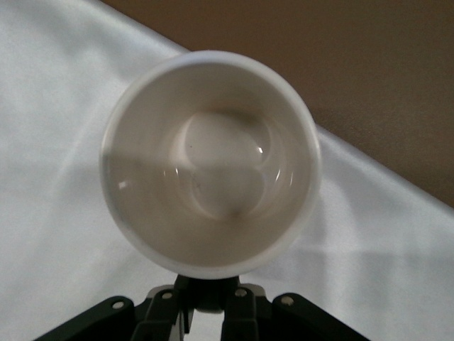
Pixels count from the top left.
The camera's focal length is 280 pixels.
1. Quick check: width of the cup in cm?
~9.9 centimeters
